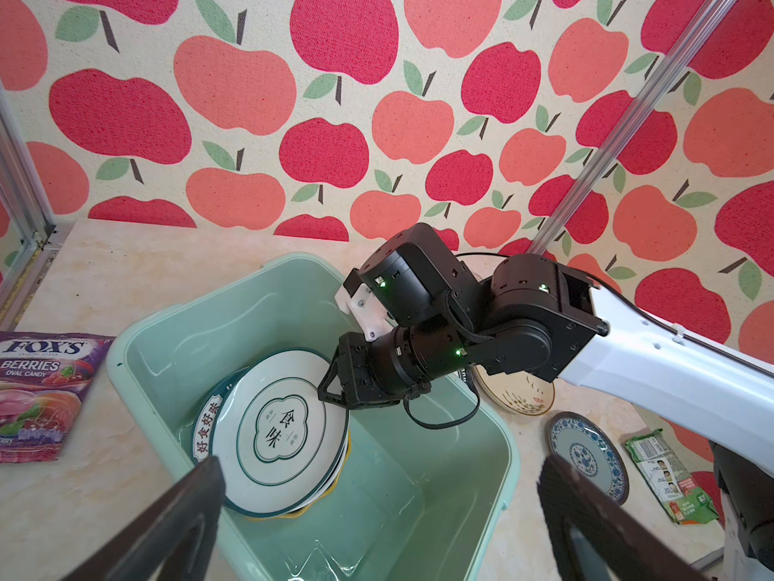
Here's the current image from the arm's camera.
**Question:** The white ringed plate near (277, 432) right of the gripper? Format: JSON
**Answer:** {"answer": false}

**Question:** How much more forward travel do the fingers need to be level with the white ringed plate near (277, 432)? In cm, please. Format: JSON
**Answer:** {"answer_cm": 24.3}

